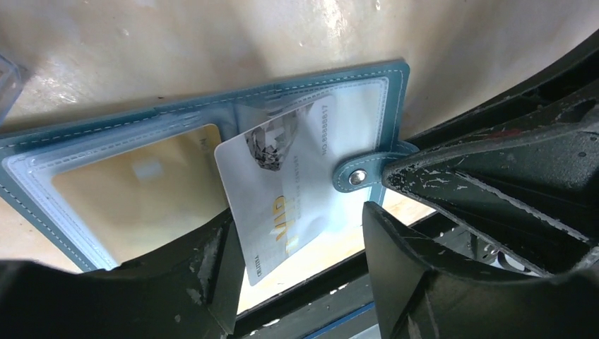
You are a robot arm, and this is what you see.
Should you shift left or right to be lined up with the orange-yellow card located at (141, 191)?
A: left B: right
A: left
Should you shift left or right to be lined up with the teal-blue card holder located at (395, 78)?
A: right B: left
A: right
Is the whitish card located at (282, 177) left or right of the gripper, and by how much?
0.9 cm to the left.
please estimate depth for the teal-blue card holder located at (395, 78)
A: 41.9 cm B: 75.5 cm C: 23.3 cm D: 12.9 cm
D: 12.9 cm
